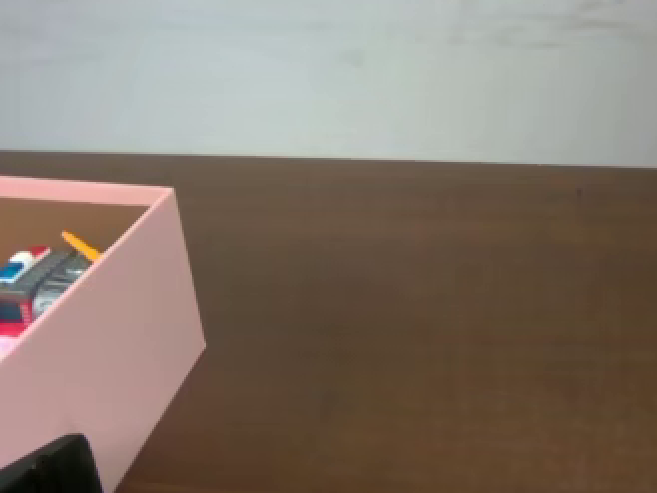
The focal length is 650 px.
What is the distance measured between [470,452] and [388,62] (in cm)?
37.4

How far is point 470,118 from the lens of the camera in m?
0.587

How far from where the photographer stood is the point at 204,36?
23.32 inches

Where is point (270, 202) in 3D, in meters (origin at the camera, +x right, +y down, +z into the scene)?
(-0.047, -0.037, 0.556)

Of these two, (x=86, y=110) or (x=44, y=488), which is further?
(x=86, y=110)

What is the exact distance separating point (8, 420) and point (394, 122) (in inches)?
17.36

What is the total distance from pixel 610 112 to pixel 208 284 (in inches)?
15.02

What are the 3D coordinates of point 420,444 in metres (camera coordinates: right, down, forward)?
(0.046, 0.097, 0.317)

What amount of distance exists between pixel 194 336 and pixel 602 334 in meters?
0.241

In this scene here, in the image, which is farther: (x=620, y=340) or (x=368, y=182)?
(x=368, y=182)

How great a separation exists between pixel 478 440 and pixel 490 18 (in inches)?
14.68

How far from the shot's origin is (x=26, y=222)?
0.371 meters

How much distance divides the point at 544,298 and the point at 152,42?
416mm

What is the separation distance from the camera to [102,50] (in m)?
0.615

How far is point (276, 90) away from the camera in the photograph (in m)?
0.606

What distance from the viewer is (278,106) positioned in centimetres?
61.4

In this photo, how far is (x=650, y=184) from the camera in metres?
0.548

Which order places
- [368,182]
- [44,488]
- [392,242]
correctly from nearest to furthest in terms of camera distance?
1. [44,488]
2. [392,242]
3. [368,182]

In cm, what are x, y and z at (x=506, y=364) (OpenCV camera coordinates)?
(10.2, 6.7, 36.2)

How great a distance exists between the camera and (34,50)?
0.626m

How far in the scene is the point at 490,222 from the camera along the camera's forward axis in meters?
0.505

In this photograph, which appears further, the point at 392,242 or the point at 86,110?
the point at 86,110

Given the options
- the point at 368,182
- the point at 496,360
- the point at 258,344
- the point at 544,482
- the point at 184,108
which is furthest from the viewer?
the point at 184,108
